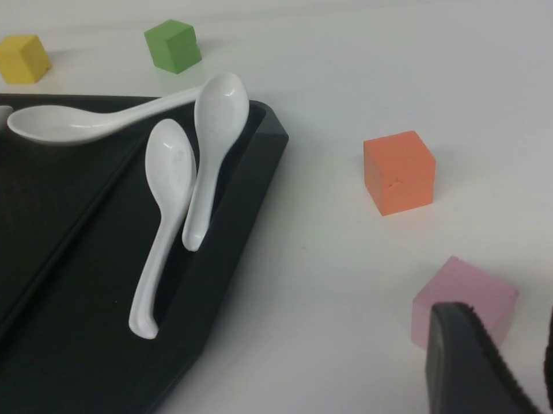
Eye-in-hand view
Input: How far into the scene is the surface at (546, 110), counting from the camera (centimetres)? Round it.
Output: It's about 37 cm away.
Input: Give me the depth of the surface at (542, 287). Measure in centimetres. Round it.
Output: 27 cm from the camera.
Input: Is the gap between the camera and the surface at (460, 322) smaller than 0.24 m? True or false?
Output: True.
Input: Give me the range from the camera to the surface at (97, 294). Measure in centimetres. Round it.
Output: The surface at (97, 294) sits about 32 cm away.
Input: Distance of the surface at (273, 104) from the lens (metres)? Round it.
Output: Looks like 0.45 m.
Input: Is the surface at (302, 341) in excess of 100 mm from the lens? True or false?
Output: True.
